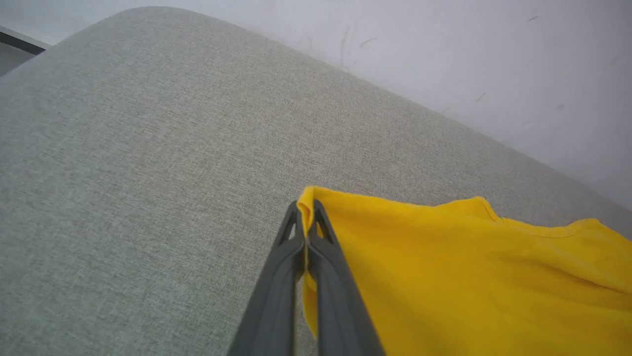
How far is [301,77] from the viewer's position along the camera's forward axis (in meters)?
0.29

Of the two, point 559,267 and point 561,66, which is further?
point 561,66

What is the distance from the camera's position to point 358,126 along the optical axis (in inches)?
10.20

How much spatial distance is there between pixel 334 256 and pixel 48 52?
0.34 meters

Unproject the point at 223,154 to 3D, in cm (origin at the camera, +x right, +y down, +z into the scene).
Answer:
(-7.1, -1.3, 19.2)

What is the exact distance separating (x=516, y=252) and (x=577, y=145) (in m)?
0.44

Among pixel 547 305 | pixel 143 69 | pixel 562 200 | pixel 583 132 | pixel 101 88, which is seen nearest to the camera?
pixel 547 305

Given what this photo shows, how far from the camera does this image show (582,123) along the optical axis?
407mm

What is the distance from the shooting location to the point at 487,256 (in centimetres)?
18.3

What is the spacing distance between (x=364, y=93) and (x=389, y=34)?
16.0 centimetres

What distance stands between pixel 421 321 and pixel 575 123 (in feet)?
1.67

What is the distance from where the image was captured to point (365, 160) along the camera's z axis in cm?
22.8

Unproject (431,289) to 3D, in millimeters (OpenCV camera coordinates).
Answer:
(77, 78, 159)

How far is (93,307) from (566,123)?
2.161 ft

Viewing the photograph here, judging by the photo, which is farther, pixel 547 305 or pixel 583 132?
pixel 583 132

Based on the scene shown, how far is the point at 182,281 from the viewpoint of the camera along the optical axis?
13.9cm

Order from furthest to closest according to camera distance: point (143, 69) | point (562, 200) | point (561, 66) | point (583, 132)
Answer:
point (583, 132), point (561, 66), point (562, 200), point (143, 69)

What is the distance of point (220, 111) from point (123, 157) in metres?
0.08

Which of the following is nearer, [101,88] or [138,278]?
[138,278]

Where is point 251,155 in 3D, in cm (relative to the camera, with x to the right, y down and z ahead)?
(-5.1, -1.3, 19.7)

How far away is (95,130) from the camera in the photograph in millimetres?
180

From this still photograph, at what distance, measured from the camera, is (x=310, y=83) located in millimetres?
289

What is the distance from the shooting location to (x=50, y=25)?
58.5cm
